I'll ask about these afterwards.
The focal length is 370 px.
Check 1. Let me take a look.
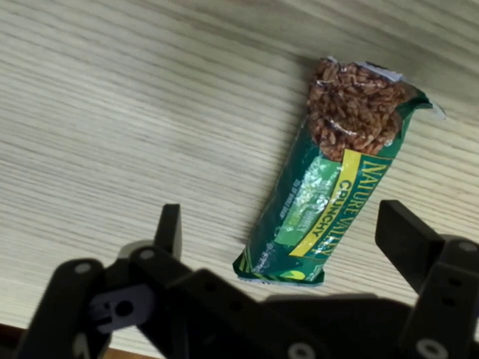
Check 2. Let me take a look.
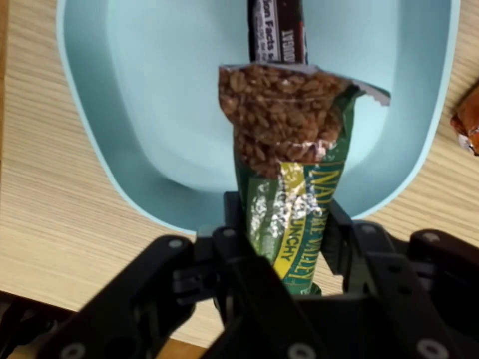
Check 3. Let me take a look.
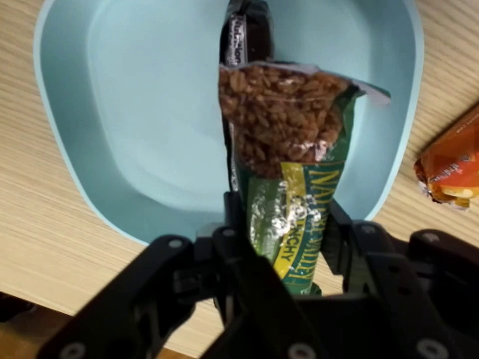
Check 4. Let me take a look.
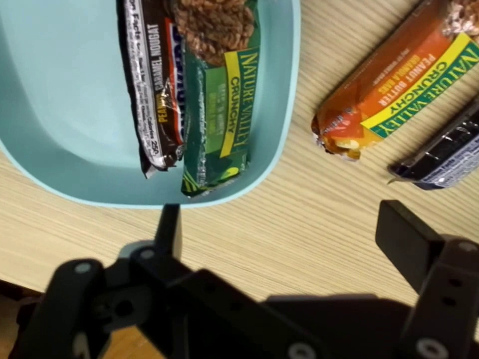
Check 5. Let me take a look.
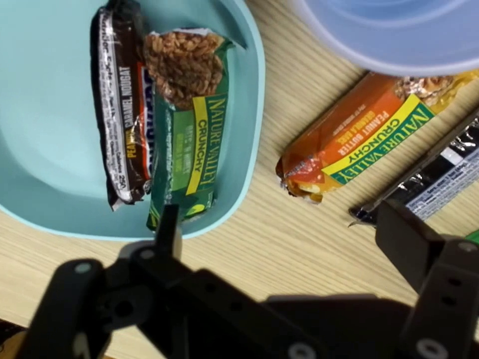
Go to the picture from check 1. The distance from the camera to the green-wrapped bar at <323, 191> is 17.2 cm.
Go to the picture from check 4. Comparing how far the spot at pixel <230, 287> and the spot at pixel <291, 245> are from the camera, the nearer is the spot at pixel <230, 287>.
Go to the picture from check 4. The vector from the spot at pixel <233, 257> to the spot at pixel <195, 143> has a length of 15.8 cm.
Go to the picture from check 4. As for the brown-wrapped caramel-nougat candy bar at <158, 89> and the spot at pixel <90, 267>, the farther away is the brown-wrapped caramel-nougat candy bar at <158, 89>.
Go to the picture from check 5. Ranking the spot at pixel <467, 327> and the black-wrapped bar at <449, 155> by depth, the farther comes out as the black-wrapped bar at <449, 155>.
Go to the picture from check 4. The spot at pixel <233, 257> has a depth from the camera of 34.3 cm.
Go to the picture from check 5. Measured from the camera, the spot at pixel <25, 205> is 25.2 cm away.
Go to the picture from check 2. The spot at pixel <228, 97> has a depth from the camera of 12.6 cm.
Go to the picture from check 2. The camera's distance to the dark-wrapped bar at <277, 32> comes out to 15.7 cm.
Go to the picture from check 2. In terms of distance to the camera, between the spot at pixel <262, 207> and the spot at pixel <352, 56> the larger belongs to the spot at pixel <352, 56>.
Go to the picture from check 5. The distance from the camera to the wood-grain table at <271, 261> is 32.2 cm.
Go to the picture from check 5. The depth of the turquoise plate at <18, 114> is 23.3 cm.
